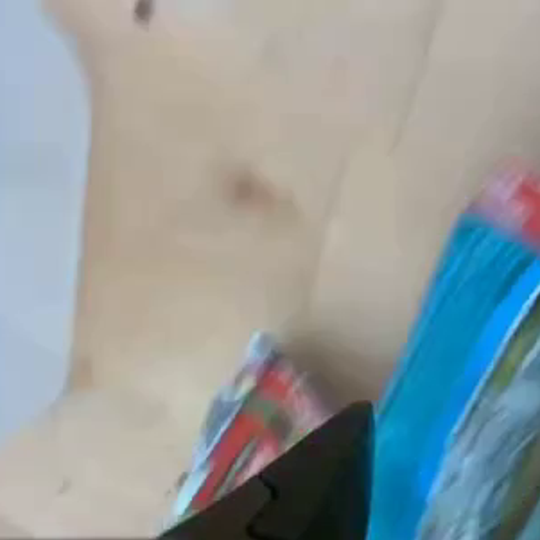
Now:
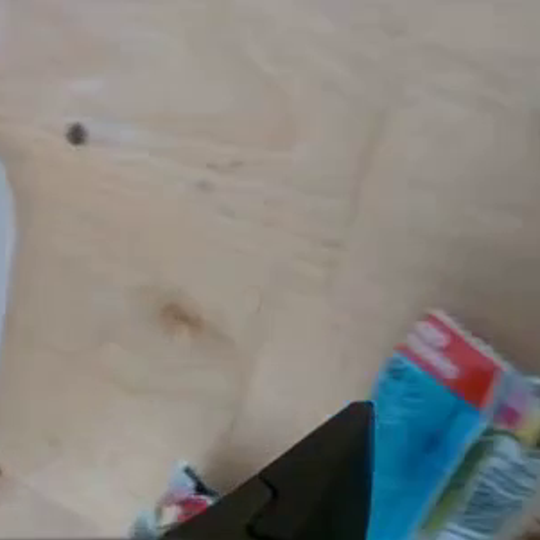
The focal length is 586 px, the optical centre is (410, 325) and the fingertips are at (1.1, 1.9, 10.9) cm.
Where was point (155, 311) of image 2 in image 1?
[228, 189]
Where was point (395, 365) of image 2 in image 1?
[467, 219]
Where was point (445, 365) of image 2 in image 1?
[519, 212]
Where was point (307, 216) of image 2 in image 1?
[377, 72]
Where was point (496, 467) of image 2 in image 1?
out of view
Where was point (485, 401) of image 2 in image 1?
out of view
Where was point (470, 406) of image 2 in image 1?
out of view
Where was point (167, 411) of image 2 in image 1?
[244, 288]
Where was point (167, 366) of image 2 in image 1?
[242, 243]
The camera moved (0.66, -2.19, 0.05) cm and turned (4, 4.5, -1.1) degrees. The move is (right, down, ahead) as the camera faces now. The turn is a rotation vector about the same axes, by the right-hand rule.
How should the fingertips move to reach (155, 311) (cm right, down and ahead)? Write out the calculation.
Match in image 1: (228, 189)
Lens distortion: small
Without the rotation = (228, 189) rotated by (-4, -4.5, 1.1) degrees = (181, 224)
Disparity in y = 224 - 311 = -87 px
Pixels from centre = 224 - 325 = -101 px
Depth = (focal length * move down - pixels from centre * move ahead) / disparity = (586 * (-2.19) - (-101) * 0.05) / (-87) = (-1283.34 - (-5.05)) / (-87) = -1278.29 / (-87) = 14.7 cm
Right of the camera = (x - centre x) * depth / focal length = (155 - 410) * 14.7 / 586 = -6.4 cm
Down from the camera = (y - centre y) * depth / focal length = (311 - 325) * 14.7 / 586 = -0.4 cm
Offset = (right, down, depth) - fingertips = (-6.4, -0.4, 14.7) - (1.1, 1.9, 10.9) = (-7.5, -2.3, 3.8) cm
Would the fingertips close on that exact spot? no
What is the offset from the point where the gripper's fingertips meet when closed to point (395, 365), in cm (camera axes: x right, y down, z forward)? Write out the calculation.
Match in image 1: (467, 219)
Lens distortion: small
Without the rotation = (467, 219) rotated by (-4, -4.5, 1.1) degrees = (422, 262)
Disparity in y = 262 - 365 = -103 px
Pixels from centre = 262 - 325 = -63 px
Depth = (focal length * move down - pixels from centre * move ahead) / disparity = (586 * (-2.19) - (-63) * 0.05) / (-103) = (-1283.34 - (-3.15)) / (-103) = -1280.19 / (-103) = 12.4 cm
Right of the camera = (x - centre x) * depth / focal length = (395 - 410) * 12.4 / 586 = -0.3 cm
Down from the camera = (y - centre y) * depth / focal length = (365 - 325) * 12.4 / 586 = 0.8 cm
Offset = (right, down, depth) - fingertips = (-0.3, 0.8, 12.4) - (1.1, 1.9, 10.9) = (-1.4, -1.1, 1.5) cm
Would the fingertips close on that exact spot? no
